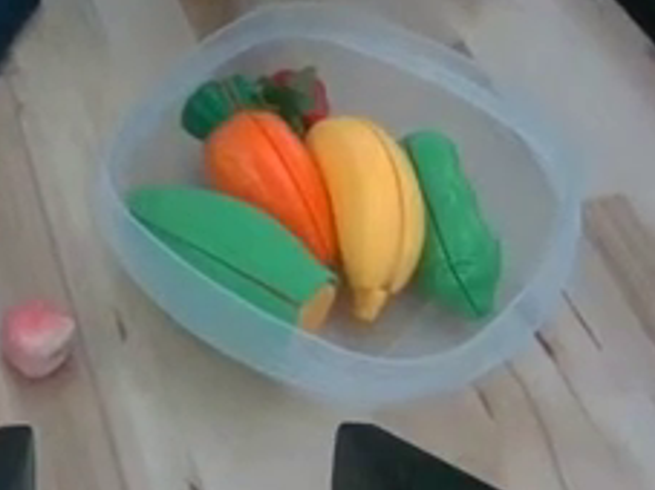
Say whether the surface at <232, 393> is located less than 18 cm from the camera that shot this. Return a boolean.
False

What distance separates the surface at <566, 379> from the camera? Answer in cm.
I'd say 39.5 cm.

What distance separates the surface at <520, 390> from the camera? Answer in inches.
I'd estimate 15.3 in.

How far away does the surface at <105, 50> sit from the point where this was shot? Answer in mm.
Around 469 mm.

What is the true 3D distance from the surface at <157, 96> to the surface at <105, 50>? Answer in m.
My estimate is 0.099 m.

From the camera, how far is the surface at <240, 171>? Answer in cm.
About 38.0 cm.

